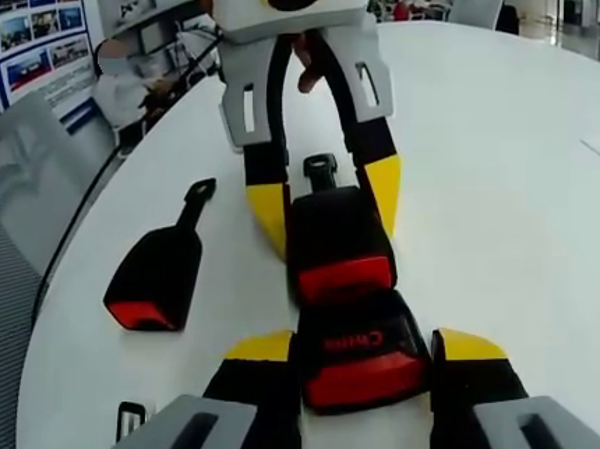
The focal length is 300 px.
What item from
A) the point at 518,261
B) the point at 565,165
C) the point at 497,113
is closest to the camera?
the point at 518,261

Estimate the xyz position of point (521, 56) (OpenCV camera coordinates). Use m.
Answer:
(0.561, -0.445, 0.519)

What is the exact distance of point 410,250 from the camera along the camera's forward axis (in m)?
0.17

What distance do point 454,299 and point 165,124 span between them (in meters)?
0.60

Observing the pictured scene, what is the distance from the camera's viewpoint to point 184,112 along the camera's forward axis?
57.4 cm

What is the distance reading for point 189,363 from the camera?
0.485 ft

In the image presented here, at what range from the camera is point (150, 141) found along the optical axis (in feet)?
1.58

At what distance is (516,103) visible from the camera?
310 mm

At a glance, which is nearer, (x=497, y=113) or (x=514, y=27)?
(x=497, y=113)

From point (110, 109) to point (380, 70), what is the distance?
6.743 ft

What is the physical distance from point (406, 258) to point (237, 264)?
111mm

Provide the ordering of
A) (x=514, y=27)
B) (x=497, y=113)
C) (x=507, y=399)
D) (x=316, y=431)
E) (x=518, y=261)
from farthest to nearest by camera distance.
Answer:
(x=514, y=27), (x=497, y=113), (x=518, y=261), (x=316, y=431), (x=507, y=399)

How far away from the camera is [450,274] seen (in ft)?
0.50

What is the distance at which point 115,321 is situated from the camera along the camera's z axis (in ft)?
0.59

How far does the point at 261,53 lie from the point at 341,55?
45 millimetres

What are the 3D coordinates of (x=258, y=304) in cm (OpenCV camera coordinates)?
(-2.5, 4.7, 17.0)

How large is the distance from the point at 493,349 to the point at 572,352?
7.4cm

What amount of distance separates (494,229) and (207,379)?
0.655 feet

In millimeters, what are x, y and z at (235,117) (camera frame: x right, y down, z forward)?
(-38, -59, 157)

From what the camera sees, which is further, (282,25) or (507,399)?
(282,25)

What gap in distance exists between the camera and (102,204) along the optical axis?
1.096ft

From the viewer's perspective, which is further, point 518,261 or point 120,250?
point 120,250

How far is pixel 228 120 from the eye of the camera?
6.20 inches
